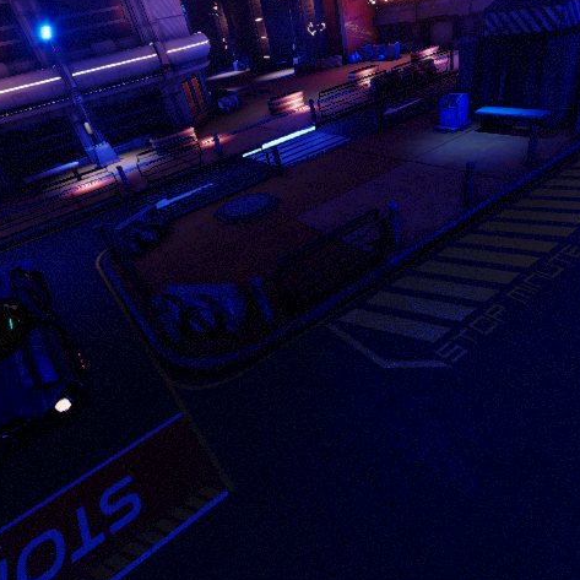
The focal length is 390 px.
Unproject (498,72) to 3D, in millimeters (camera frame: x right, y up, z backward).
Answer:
(7541, 7820, -13657)

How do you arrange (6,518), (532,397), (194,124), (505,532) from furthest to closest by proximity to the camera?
(194,124) → (6,518) → (532,397) → (505,532)

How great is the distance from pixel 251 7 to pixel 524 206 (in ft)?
142

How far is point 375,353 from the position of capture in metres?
6.81

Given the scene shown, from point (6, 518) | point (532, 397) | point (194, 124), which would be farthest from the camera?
point (194, 124)

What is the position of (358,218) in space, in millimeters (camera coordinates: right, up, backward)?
(1421, 1446, -7906)

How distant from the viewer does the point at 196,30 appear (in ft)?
183

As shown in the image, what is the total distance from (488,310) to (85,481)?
723cm

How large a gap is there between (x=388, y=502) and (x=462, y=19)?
117ft

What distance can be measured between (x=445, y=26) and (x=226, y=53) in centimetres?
2960

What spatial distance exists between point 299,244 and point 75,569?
7.49 m

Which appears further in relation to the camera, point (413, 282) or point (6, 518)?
point (413, 282)

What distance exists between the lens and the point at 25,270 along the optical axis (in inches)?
375

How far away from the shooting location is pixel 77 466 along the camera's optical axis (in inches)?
250

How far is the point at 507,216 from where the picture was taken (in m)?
9.46

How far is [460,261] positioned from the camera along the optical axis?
8.39m

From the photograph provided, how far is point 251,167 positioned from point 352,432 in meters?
13.6

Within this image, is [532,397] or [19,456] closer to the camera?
[532,397]

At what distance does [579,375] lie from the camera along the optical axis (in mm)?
5526

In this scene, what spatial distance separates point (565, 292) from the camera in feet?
22.7

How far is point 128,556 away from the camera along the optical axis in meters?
5.06

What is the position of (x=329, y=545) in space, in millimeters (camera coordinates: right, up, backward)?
(475, -2994, -4578)
